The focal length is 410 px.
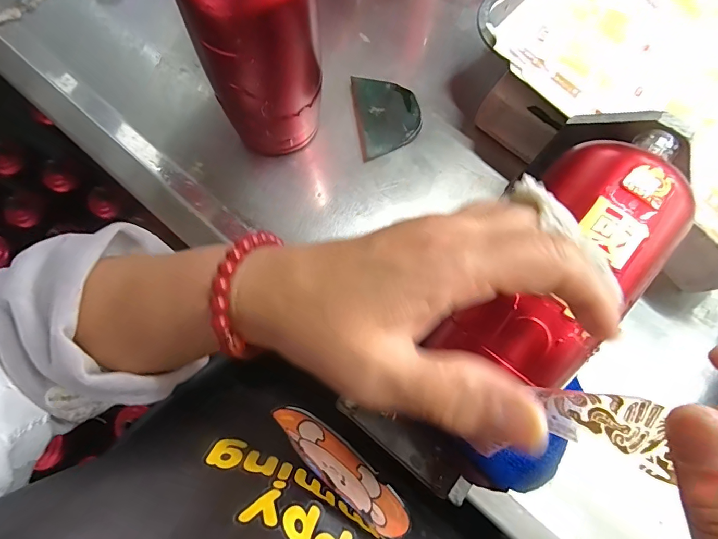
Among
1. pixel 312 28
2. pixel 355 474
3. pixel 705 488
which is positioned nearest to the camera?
pixel 705 488

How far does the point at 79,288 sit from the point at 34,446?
0.10m

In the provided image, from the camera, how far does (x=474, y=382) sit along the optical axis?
0.425ft

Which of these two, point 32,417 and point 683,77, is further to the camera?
point 683,77

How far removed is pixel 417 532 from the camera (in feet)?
0.94

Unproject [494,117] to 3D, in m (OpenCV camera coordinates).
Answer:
(0.118, -0.132, 0.356)

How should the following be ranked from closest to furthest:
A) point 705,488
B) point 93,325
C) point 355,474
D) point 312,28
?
point 705,488 → point 93,325 → point 312,28 → point 355,474

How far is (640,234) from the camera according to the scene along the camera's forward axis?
211 millimetres

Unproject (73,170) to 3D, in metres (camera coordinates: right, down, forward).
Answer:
(-0.518, -0.179, 0.742)

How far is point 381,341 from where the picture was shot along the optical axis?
0.14 m

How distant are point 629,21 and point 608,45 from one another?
0.03 m

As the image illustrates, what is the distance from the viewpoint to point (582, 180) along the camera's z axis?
9.31 inches

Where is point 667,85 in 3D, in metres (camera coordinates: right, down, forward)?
(0.262, -0.156, 0.346)

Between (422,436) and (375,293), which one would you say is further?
(422,436)

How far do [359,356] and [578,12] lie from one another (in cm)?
38.3

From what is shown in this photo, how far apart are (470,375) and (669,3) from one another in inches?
16.77

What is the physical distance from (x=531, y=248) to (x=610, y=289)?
32 mm

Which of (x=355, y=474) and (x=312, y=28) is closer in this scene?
(x=312, y=28)

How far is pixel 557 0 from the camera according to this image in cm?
35.4

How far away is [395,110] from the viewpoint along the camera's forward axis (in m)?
0.37

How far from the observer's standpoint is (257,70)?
27.4 cm

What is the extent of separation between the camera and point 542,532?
0.29m

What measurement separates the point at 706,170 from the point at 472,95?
0.20 metres
